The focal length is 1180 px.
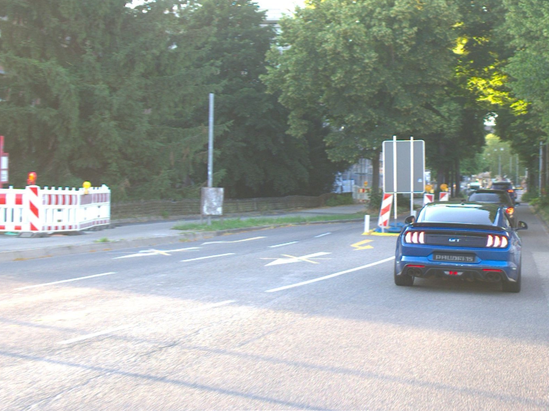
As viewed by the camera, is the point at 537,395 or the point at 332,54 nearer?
the point at 537,395

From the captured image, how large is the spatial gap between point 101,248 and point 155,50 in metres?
18.5

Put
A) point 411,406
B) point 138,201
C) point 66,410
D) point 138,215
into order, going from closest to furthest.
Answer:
point 66,410
point 411,406
point 138,215
point 138,201

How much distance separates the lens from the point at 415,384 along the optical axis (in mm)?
9331

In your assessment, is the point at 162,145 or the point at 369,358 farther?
the point at 162,145

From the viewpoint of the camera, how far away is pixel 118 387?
8.83 metres

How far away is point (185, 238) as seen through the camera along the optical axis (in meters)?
30.0

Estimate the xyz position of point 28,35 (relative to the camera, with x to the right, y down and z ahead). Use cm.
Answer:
(-881, -607, 4248)

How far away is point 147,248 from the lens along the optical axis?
2560 centimetres

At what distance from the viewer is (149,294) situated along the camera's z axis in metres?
15.7

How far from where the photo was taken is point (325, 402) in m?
8.44

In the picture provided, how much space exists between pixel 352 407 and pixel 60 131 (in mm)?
34908

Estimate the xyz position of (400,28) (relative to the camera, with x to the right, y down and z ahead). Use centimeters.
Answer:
(558, -781, 5235)

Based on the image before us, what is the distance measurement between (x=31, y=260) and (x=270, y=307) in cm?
828

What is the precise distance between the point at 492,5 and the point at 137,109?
2485 cm

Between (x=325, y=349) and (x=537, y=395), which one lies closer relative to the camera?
(x=537, y=395)

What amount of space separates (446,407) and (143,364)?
2684 mm

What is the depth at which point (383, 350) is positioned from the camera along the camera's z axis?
36.7 feet

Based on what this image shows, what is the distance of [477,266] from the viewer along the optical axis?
662 inches

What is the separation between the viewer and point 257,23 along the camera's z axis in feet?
217

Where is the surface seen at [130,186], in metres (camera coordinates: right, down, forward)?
(-5.00, -0.67, 41.27)

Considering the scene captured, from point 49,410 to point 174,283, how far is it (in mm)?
9547

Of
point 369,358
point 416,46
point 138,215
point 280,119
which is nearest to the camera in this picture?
point 369,358
